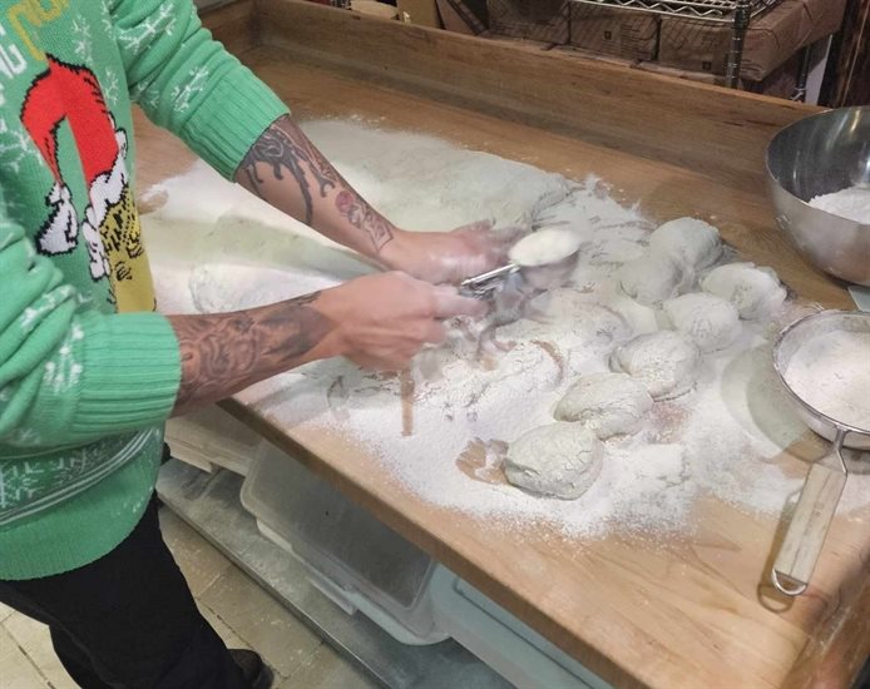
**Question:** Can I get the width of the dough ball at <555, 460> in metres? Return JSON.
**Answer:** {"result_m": 0.09}

